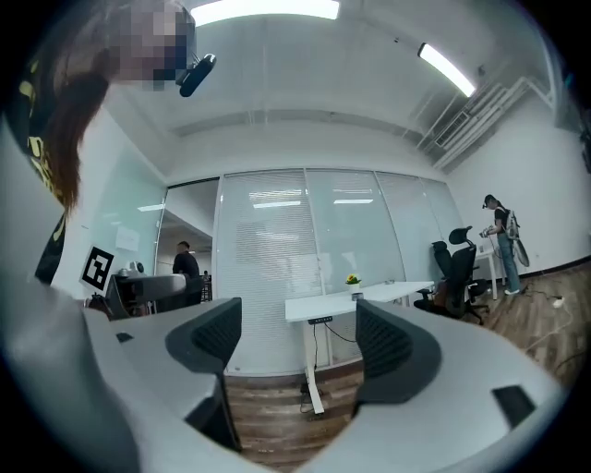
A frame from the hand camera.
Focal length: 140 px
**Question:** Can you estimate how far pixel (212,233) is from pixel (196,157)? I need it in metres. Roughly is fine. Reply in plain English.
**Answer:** They're about 1.3 meters apart.

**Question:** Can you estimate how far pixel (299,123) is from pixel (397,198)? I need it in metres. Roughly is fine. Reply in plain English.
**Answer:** They're about 2.0 meters apart.

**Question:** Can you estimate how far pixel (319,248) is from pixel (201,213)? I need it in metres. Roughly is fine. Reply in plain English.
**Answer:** They're about 1.5 meters apart.

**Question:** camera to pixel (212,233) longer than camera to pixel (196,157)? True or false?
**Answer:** False

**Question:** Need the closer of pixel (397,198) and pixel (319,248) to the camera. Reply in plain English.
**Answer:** Going with pixel (319,248).

